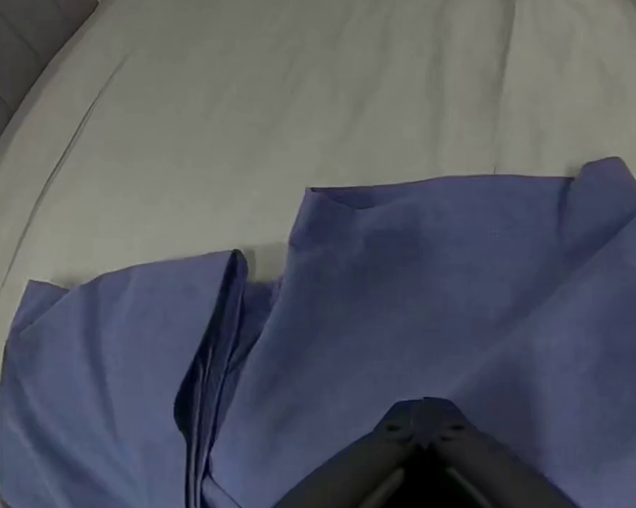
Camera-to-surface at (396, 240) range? ~191 millimetres
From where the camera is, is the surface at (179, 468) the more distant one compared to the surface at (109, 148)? nope
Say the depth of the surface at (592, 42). ~186 millimetres
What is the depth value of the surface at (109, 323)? ~269 millimetres
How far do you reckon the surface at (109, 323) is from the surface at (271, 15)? ~308 millimetres
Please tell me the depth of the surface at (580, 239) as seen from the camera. ~148 millimetres
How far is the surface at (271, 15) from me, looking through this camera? ~356 millimetres
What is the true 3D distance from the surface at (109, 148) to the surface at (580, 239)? ~409 millimetres
